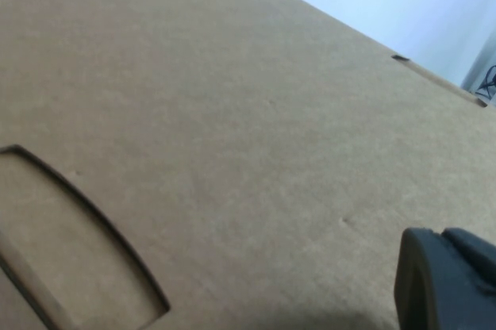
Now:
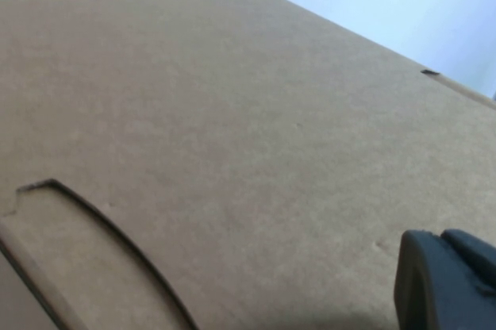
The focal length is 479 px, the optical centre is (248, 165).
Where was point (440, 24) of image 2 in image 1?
[402, 21]
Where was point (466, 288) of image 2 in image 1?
on the gripper
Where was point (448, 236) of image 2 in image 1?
on the gripper
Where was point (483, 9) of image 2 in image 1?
[444, 7]
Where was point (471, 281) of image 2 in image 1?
on the gripper
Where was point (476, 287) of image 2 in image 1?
on the gripper
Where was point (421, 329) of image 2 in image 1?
on the gripper
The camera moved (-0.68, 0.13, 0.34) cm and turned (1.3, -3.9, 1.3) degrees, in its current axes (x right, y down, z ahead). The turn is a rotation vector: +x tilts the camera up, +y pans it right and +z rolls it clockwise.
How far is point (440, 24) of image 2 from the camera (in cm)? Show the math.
Same point in image 1: (402, 21)
Lens distortion: small
With the camera's turn undone = (402, 21) rotated by (-1.3, 3.9, -1.3) degrees = (434, 26)
Parallax in x = 434 - 440 = -6 px, too small to triangulate
Estimated depth ≈ 75.0 cm
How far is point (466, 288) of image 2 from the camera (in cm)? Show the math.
Same point in image 1: it moves with the camera, so can't triangulate
Estimated depth ≈ 8.4 cm
